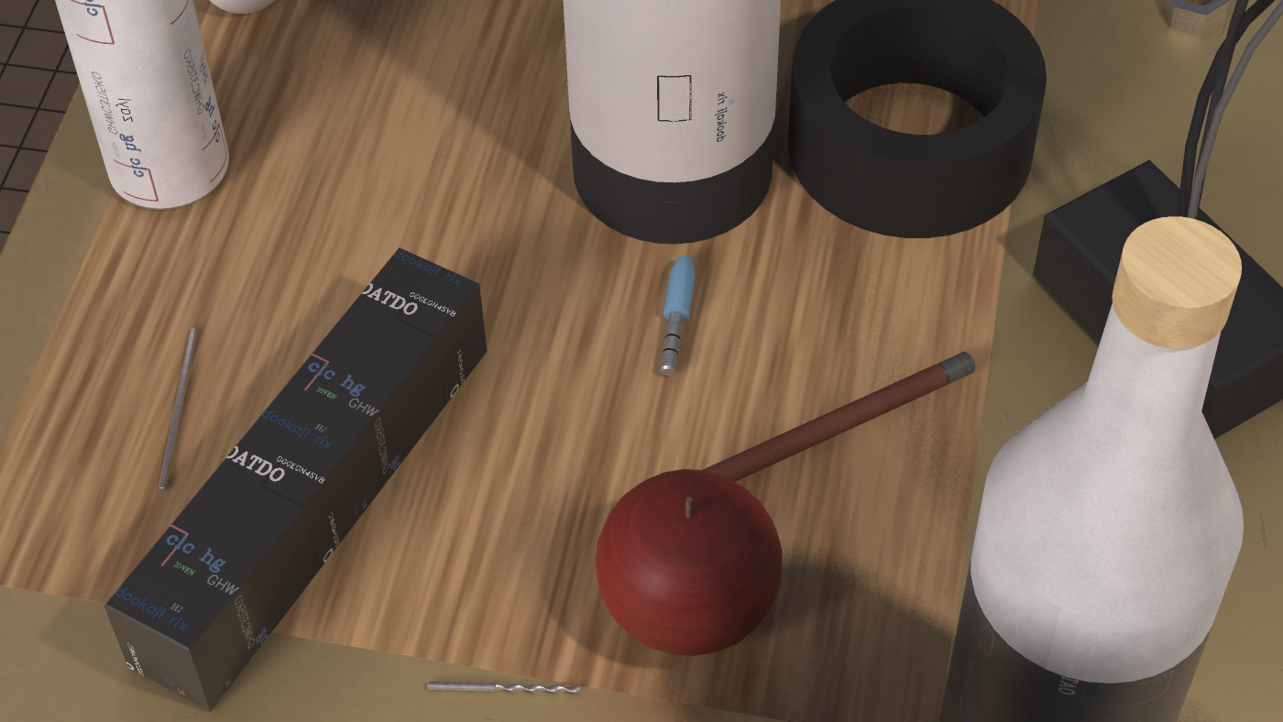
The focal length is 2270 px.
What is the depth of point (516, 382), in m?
0.929
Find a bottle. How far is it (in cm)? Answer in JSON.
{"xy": [1110, 512], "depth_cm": 62.8}
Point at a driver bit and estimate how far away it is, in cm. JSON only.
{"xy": [178, 410], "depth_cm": 92.0}
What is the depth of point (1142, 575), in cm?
63.7
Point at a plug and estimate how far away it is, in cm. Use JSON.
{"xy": [676, 310], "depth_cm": 94.0}
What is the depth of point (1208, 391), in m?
0.878
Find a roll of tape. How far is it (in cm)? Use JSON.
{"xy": [904, 166], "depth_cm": 93.7}
